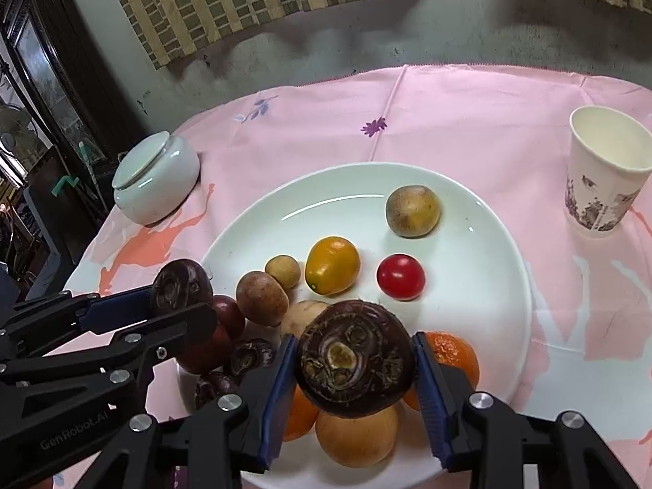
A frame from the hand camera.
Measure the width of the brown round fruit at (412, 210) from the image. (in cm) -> About 4.3cm
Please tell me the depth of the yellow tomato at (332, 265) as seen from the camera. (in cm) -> About 21.1cm
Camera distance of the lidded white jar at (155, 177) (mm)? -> About 334mm
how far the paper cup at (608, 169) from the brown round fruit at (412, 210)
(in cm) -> About 14.2cm
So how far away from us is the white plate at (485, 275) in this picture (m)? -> About 0.203m
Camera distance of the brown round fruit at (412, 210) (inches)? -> About 8.9in
